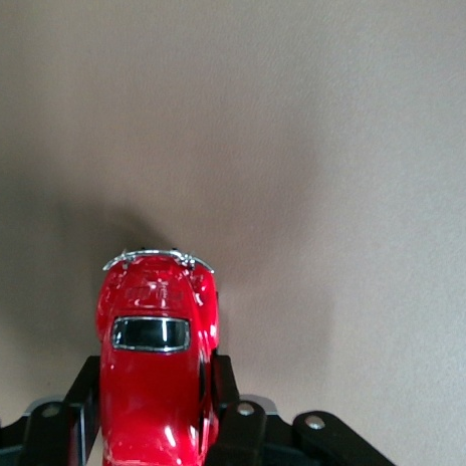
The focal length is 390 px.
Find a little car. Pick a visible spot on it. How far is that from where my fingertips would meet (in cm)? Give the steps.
Where the fingertips would meet: at (157, 376), depth ~ 16.4 cm
Little car: at (157, 312), depth ~ 12.8 cm
Forward = object depth - fingertip depth = 12.8 - 16.4 = -3.6 cm
Right of the fingertips ~ 0.2 cm
Down from the fingertips ~ -3.5 cm
Distance = sqrt(forward**2 + right**2 + down**2) = sqrt((-3.6)**2 + 0.2**2 + (-3.5)**2) = 5.0 cm
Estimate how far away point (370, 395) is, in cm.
15.3
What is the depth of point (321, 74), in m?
0.129
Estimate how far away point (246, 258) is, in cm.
14.8
